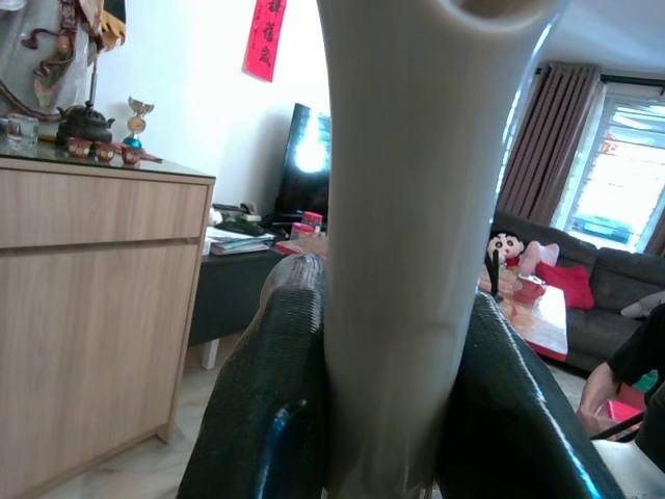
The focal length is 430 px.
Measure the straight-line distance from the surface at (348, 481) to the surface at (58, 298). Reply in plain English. The 3D distance between the surface at (348, 481) and the surface at (58, 298) comes to 1.057 metres.
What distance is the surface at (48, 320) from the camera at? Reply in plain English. Looking through the camera, the surface at (48, 320) is about 0.920 metres away.
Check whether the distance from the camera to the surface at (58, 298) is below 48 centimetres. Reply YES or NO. NO
